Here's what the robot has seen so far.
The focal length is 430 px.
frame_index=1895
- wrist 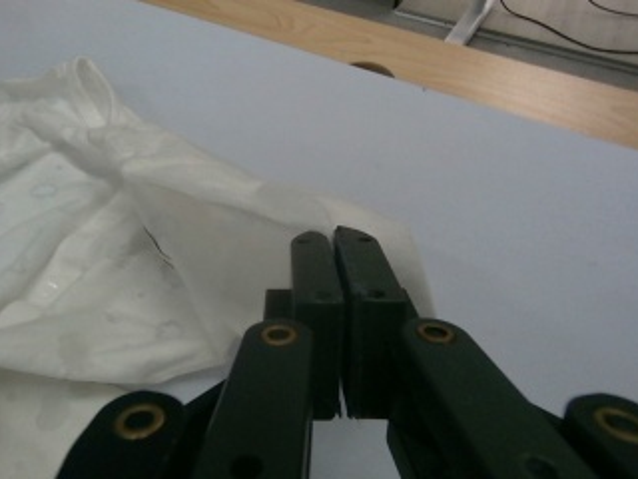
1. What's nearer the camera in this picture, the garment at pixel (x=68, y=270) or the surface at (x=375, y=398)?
The surface at (x=375, y=398) is nearer the lens.
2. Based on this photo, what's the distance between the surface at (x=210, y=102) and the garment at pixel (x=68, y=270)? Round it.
~15 cm
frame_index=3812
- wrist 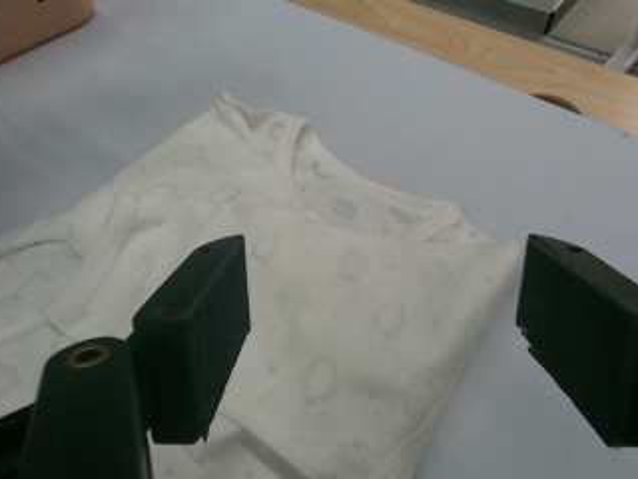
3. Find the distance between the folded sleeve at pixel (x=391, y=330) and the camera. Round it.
Depth: 19 cm.
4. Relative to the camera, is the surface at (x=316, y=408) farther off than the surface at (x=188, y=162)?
Nope
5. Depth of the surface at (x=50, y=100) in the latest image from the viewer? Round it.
About 33 cm from the camera.
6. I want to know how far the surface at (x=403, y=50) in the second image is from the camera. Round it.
The camera is 33 cm from the surface at (x=403, y=50) in the second image.
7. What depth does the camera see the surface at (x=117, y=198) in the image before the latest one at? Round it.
I'd estimate 24 cm.
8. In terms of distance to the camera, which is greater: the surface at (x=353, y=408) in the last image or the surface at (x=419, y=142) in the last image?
the surface at (x=419, y=142) in the last image
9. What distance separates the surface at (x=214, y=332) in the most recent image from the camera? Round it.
It's about 8 cm away.
